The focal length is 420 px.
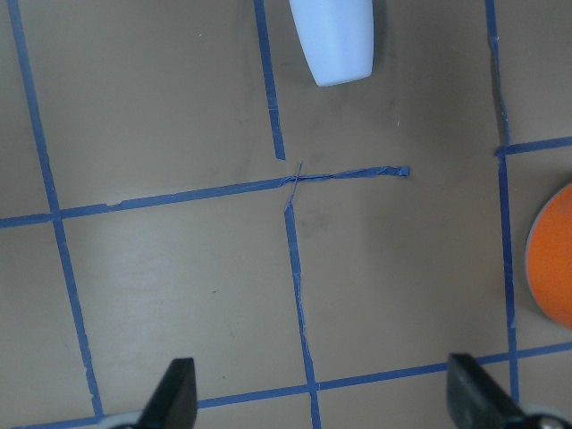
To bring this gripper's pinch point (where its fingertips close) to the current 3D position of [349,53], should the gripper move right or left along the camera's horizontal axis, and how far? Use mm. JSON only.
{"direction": "right", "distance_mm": 44}

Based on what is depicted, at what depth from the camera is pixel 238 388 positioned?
466 millimetres

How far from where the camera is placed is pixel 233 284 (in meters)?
0.45

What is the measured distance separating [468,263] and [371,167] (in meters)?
0.15

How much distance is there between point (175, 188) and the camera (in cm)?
43.6

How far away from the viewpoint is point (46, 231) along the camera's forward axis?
436 millimetres

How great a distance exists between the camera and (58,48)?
1.360ft

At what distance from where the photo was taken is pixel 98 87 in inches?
16.55

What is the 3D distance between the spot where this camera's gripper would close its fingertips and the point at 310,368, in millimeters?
327

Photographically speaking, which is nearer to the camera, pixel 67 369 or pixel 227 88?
pixel 227 88

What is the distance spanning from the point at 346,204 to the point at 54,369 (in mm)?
368

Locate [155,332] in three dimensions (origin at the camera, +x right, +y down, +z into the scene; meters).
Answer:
(-0.144, 0.128, 0.454)

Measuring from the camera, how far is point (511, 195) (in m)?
0.45

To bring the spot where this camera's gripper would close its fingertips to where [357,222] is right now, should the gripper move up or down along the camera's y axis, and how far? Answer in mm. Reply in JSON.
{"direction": "up", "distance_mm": 51}

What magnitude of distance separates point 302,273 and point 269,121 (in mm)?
167

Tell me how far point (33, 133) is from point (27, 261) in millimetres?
135

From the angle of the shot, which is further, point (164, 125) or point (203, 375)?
point (203, 375)

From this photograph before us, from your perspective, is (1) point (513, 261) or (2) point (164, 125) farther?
(1) point (513, 261)

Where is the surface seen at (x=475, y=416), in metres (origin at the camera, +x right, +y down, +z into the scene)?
(0.056, 0.060, 0.123)

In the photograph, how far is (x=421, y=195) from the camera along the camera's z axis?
0.45 metres

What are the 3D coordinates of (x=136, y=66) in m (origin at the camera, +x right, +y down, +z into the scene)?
(-0.153, -0.151, 0.419)

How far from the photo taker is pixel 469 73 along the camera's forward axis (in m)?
0.43

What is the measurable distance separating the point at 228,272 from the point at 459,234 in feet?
0.84

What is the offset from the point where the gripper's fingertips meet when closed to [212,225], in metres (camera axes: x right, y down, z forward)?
(-0.092, -0.047, 0.282)

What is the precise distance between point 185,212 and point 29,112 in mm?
187
